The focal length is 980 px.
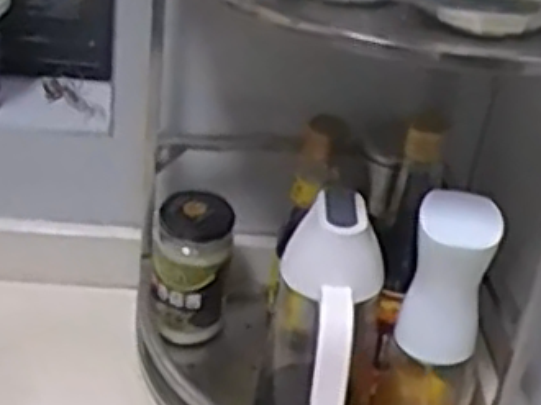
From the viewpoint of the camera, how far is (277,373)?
72.6 cm

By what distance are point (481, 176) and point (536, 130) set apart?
0.208 ft

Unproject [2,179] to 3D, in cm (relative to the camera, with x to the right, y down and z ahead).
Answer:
(-23.0, -2.0, 83.6)

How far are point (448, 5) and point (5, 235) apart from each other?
1.535 feet

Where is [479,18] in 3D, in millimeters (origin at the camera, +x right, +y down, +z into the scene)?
(112, -98, 526)

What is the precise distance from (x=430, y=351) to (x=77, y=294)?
35.5 cm

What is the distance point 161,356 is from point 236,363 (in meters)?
0.063

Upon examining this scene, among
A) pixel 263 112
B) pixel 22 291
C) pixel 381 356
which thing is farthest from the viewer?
pixel 22 291

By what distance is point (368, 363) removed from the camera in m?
0.688

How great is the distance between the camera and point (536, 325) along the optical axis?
2.003ft

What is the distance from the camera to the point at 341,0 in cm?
55.9

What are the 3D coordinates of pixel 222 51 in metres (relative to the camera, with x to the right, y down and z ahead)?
(-0.037, -0.115, 0.740)

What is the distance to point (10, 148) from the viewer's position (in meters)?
0.820

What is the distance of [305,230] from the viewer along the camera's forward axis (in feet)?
2.078

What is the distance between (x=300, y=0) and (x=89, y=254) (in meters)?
0.373

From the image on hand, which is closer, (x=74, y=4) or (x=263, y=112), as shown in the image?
(x=263, y=112)

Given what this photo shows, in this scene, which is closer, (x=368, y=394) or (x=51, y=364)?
(x=368, y=394)

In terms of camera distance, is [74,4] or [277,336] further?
[74,4]

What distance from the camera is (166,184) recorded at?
806mm

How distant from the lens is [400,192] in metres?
0.685

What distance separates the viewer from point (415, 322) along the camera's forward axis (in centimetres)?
63.4

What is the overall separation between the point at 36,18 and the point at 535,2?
55.7 cm

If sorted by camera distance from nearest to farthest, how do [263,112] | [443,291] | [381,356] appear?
[443,291]
[381,356]
[263,112]
